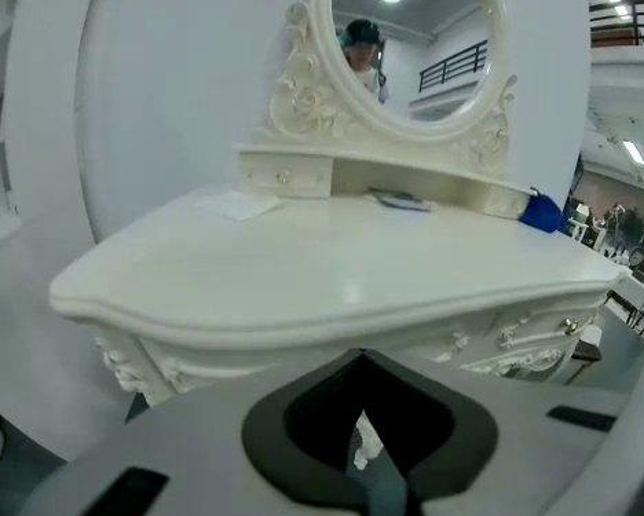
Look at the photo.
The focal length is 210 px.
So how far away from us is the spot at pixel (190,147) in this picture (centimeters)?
Around 44.4 cm.
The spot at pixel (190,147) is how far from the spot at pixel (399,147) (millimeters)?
Around 508 mm.
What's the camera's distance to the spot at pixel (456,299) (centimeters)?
Around 15.1 cm.
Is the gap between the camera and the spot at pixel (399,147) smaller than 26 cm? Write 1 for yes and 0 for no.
0
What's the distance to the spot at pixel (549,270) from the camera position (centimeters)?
Around 19.0 cm.
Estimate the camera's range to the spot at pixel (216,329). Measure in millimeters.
Around 127 mm.
